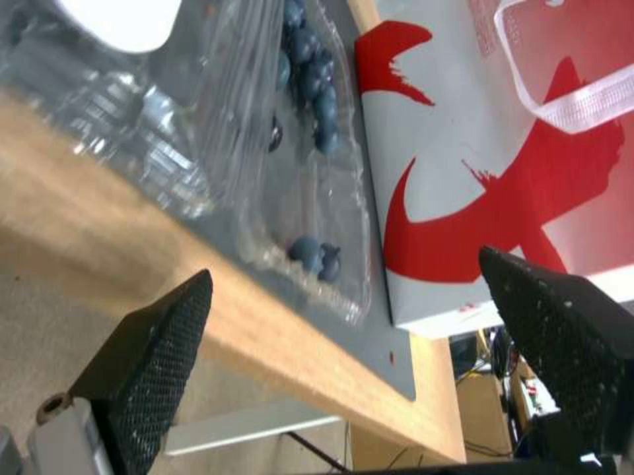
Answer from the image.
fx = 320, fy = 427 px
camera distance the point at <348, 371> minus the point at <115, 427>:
17 cm
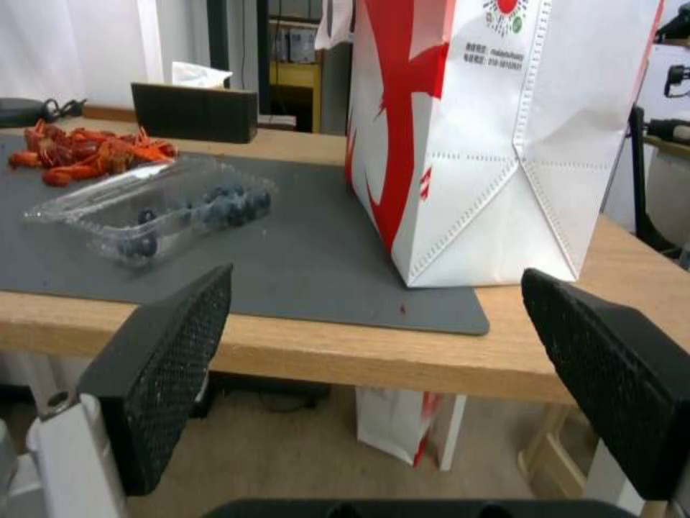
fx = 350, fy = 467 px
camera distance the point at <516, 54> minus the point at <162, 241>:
-5 cm
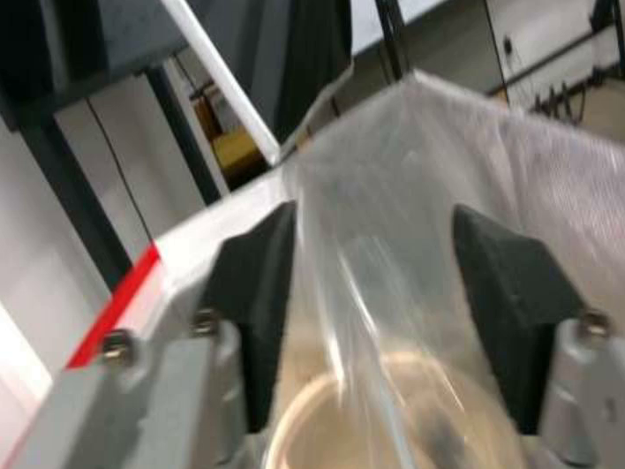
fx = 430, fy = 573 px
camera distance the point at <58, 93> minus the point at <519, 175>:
44 cm
